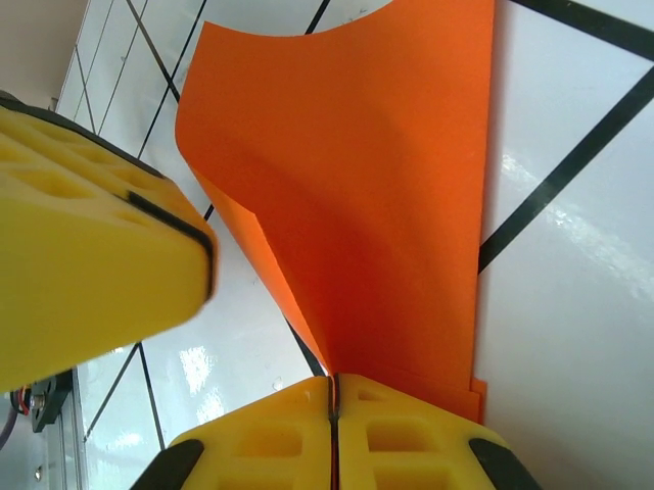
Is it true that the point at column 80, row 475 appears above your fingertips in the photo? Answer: no
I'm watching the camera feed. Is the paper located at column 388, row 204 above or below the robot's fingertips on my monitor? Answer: above
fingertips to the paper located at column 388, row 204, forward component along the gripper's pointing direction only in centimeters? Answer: 2.6cm
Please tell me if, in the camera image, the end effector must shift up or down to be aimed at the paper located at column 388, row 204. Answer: up
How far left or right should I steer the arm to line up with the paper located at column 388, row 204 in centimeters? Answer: 1.3cm right
